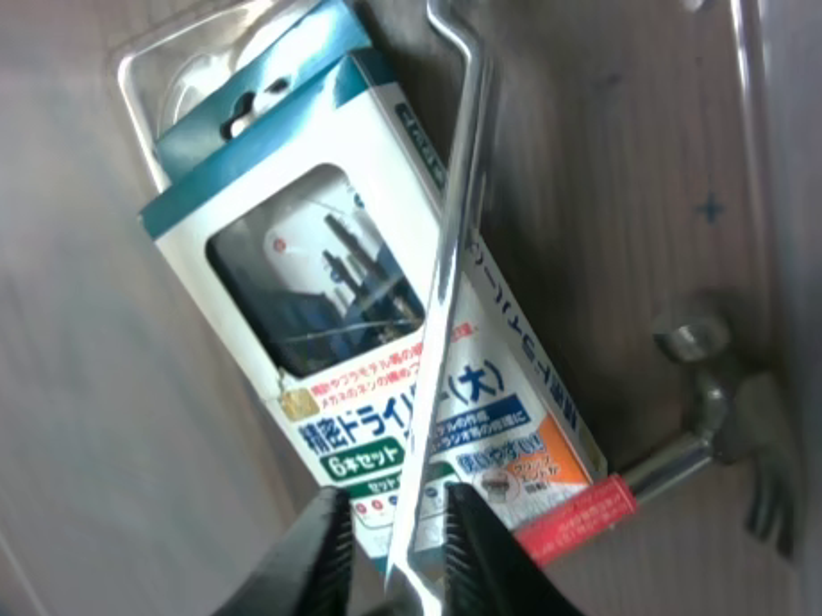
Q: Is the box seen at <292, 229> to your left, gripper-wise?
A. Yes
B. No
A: A
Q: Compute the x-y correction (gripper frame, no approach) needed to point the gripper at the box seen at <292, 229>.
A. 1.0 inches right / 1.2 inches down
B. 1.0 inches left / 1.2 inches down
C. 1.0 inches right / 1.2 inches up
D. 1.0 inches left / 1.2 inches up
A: D
